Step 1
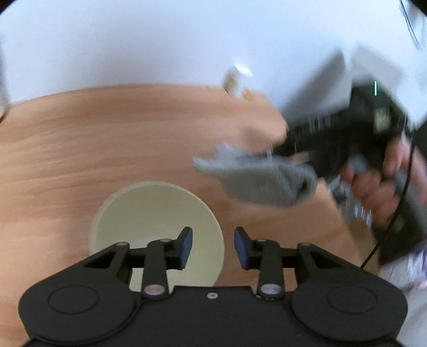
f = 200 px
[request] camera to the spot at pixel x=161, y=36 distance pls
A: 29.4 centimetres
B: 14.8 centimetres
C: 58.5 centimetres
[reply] A
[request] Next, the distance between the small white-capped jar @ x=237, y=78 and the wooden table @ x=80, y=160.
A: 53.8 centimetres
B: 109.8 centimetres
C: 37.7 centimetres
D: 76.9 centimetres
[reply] C
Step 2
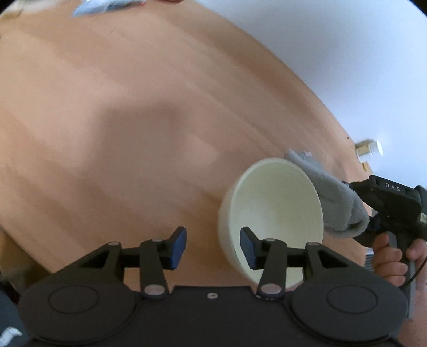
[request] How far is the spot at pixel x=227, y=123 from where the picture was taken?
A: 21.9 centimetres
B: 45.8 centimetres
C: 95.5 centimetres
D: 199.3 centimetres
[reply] A
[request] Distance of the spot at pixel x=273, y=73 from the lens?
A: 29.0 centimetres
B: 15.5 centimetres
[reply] A
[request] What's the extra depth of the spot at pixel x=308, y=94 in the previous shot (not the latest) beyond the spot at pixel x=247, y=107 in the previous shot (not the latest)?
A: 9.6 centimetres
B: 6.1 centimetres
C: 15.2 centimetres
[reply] A
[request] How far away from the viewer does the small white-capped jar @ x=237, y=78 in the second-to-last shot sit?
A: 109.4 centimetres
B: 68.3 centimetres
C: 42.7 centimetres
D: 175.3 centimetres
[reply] C
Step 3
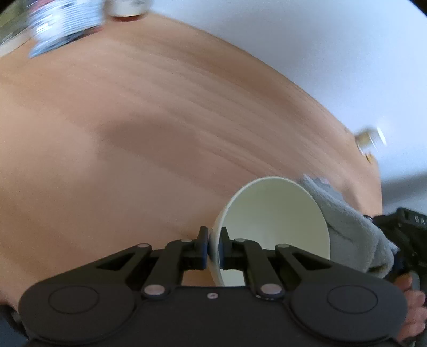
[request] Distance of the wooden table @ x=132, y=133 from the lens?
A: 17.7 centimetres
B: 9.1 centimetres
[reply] A
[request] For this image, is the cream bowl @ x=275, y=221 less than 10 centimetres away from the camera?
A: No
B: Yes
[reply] A
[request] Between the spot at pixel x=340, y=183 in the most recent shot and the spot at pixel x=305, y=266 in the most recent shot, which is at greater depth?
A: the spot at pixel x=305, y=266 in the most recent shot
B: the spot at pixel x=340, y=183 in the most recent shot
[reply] B
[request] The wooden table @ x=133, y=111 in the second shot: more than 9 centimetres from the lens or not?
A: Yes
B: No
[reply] A
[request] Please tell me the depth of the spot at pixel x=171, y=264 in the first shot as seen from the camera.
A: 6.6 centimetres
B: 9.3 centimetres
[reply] B
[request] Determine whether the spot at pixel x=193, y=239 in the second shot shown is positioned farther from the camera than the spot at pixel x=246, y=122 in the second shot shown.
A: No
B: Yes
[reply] A
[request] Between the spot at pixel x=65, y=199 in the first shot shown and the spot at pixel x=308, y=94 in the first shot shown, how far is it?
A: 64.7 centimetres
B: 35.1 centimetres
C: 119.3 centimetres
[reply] A
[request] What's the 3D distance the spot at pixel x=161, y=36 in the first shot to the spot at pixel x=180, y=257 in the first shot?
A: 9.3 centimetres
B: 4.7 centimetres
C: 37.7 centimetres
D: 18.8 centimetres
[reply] C
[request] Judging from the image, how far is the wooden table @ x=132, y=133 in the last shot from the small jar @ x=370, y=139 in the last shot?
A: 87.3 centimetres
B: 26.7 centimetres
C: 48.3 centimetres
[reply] C
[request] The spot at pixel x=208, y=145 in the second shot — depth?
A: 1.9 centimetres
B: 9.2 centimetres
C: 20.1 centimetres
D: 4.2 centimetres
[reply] C
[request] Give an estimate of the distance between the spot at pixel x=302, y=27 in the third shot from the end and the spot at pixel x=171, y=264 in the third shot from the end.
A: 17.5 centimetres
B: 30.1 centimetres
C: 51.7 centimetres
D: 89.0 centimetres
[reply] C
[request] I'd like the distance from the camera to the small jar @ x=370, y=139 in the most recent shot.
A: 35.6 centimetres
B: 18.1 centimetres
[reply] A
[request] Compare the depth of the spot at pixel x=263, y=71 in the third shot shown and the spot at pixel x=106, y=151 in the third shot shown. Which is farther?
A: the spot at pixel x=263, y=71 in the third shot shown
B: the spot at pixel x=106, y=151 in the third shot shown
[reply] A
